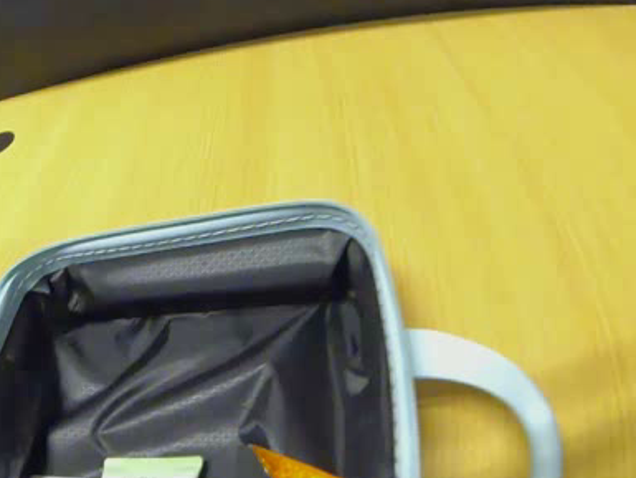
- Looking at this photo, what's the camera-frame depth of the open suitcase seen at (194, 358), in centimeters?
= 30.3
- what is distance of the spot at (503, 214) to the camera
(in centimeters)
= 39.4
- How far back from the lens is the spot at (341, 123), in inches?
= 19.3
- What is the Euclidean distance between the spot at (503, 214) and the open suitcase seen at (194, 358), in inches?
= 10.1
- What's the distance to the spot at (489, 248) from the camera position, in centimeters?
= 37.2
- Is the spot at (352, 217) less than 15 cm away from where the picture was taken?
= Nope.
